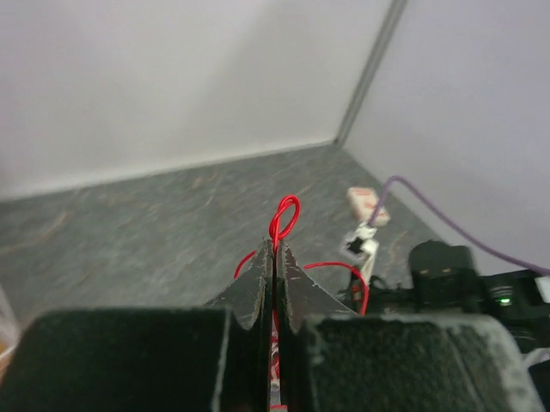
Query: Say whether point (21, 27) sits closer to the lens than point (284, 96) does. Answer yes or no.
Result: Yes
Query: From where the camera is, is point (143, 71) the more distant one compared to point (0, 299)? Answer yes or no.
Result: Yes
Query: Farther one, point (339, 258) or point (414, 305)?
Result: point (339, 258)
Query: Depth of point (90, 336) from the viewer? (in metres) A rough figure will do. Digits only.
Result: 0.03
